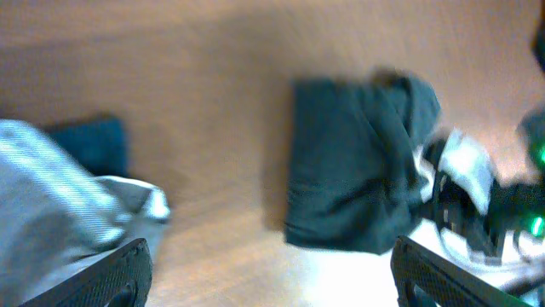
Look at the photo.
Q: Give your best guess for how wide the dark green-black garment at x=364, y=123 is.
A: 18.7cm
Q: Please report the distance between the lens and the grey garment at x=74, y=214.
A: 27.9cm
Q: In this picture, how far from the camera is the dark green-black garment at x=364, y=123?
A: 41.4cm
